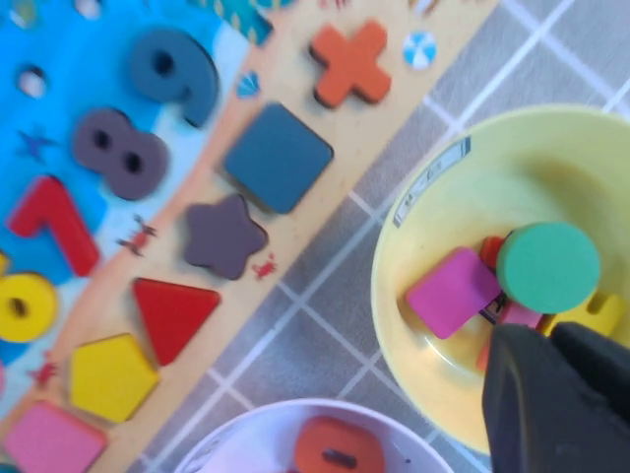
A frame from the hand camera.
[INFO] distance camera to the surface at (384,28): 23.6 centimeters.
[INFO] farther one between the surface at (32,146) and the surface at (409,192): The surface at (32,146).
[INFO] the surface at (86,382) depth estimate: 25.1 centimeters.
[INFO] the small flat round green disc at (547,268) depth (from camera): 22.0 centimeters.
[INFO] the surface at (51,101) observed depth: 25.1 centimeters.
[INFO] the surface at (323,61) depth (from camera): 23.9 centimeters.
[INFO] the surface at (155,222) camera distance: 25.2 centimeters.
